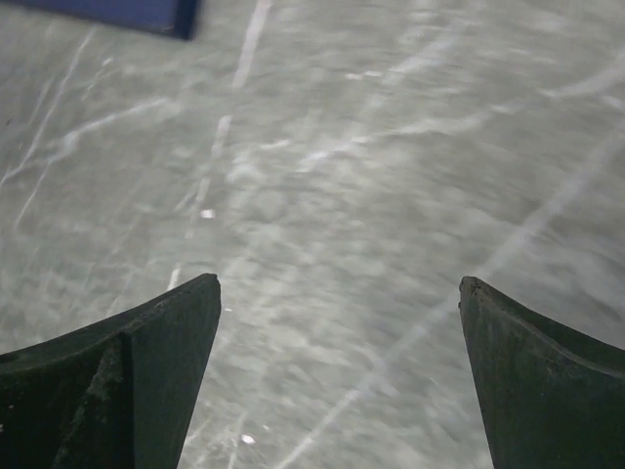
### Checking: how far is pixel (444, 102) from my camera right now?
21.7 centimetres

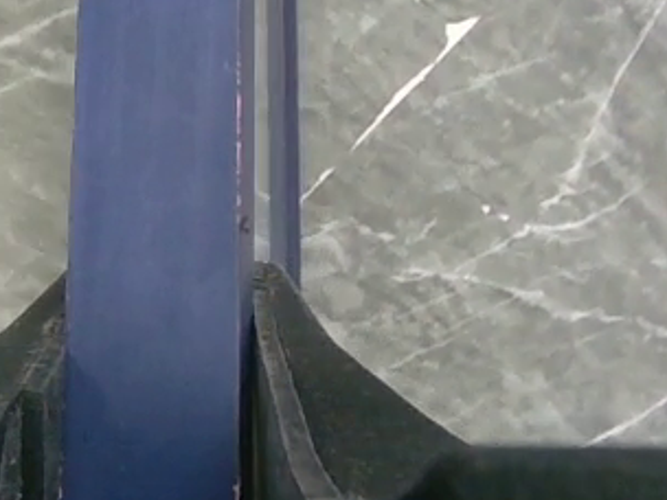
### Checking: how far is pixel (606, 216) from my camera right now?
50.9 centimetres

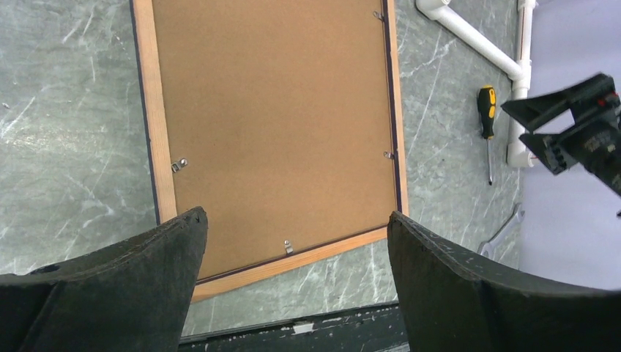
### Checking: how far is pixel (543, 84) from my camera right now?
79.3 centimetres

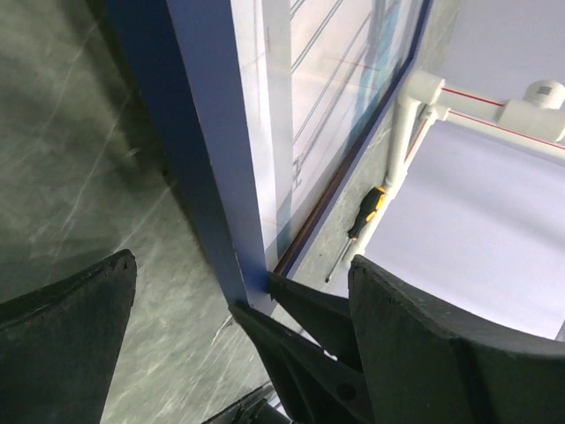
### Checking: how far is pixel (500, 253) from my camera right now?
88.6 centimetres

